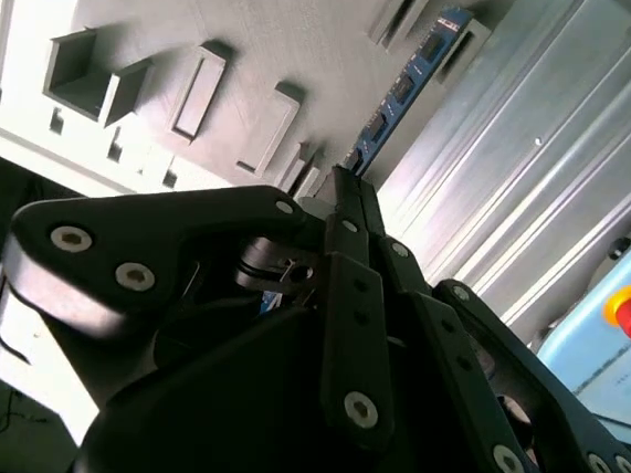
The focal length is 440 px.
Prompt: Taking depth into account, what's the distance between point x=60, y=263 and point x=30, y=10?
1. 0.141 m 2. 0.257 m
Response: 2. 0.257 m

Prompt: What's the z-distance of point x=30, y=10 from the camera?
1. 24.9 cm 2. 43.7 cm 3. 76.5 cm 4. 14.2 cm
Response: 1. 24.9 cm

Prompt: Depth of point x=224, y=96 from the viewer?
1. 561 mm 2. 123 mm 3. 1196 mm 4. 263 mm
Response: 4. 263 mm

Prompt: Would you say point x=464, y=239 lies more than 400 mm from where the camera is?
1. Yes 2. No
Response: 2. No

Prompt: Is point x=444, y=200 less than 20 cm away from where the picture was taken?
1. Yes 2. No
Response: 2. No

